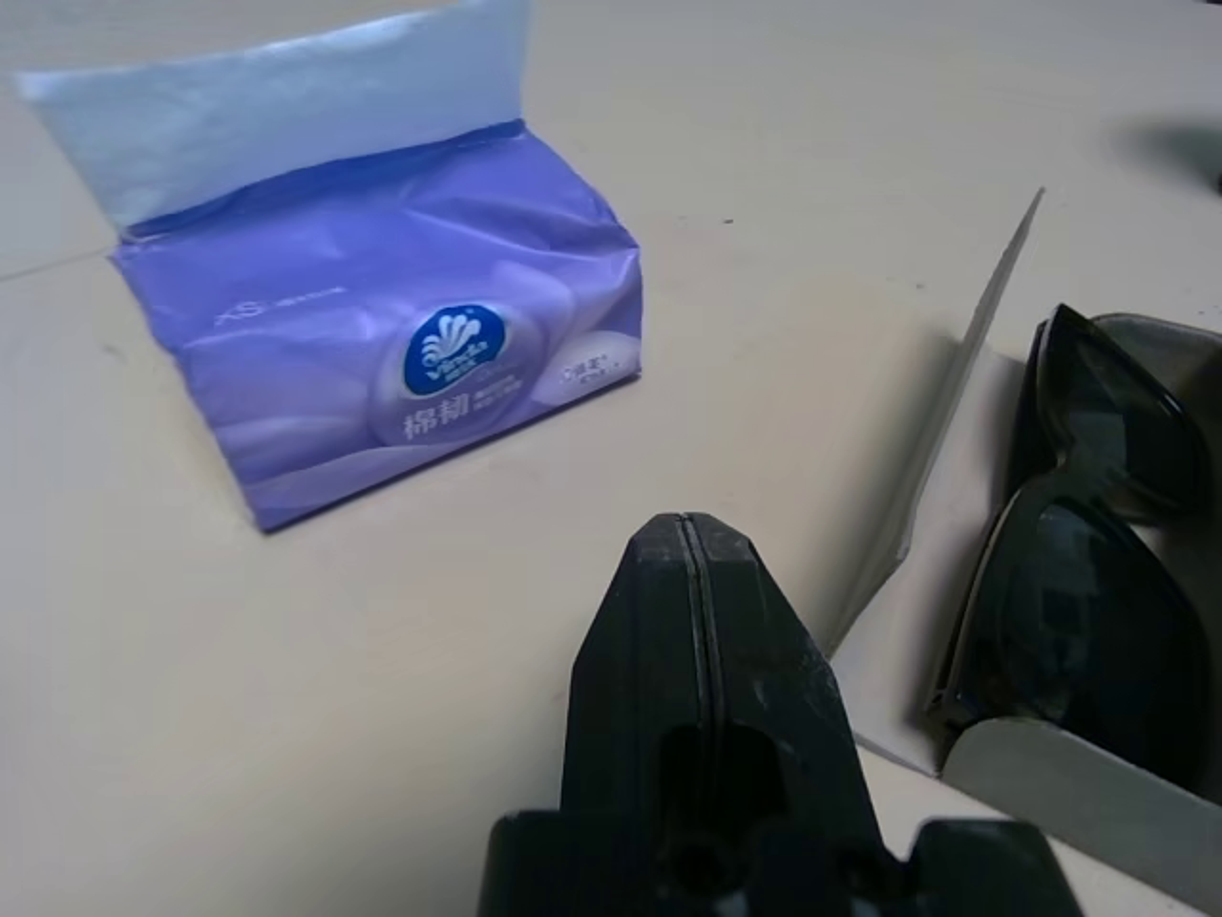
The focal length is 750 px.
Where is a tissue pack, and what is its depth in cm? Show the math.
Position in the image: (382, 362)
Endpoints: (275, 43), (450, 453)
Size in the image = sqrt((450 - 275)^2 + (453 - 43)^2) = 446 px
Actual size: about 10.1 cm
Distance from the camera = focal length * actual size / size in the image = 750 * 10.1 / 446 = 17.0 cm
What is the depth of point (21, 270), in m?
0.295
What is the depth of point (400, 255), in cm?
18.3
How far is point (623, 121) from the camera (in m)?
0.393
